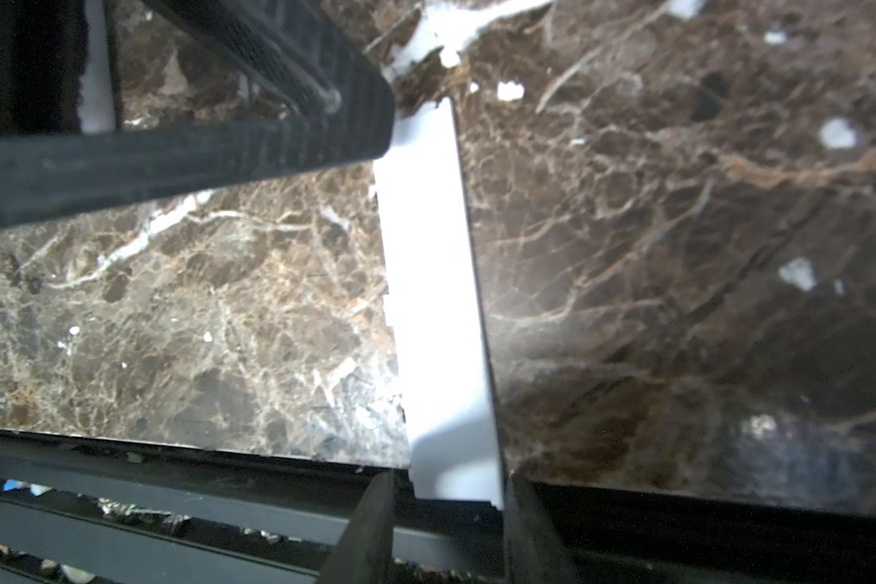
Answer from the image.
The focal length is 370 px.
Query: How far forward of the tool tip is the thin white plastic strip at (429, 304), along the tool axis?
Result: 2.5 centimetres
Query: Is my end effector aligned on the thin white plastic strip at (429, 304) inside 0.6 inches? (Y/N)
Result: N
